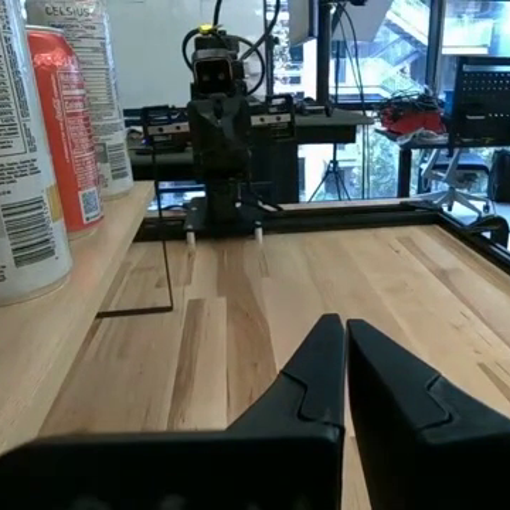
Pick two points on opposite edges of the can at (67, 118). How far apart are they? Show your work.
Real size: about 12.1 cm
Edge pixels: (49, 27), (90, 233)
Size in pixels = sqrt((90 - 49)^2 + (233 - 27)^2) = 210 px
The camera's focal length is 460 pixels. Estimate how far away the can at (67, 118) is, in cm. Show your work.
Depth = focal length * real size / size in pixels = 460 * 12.1 / 210 = 26.5 cm
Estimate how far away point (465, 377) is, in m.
0.397
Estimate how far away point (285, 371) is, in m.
0.076
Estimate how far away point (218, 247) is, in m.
0.704
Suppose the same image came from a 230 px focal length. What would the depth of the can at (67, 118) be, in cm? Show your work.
Depth = focal length * real size / size in pixels = 230 * 12.1 / 210 = 13.3 cm
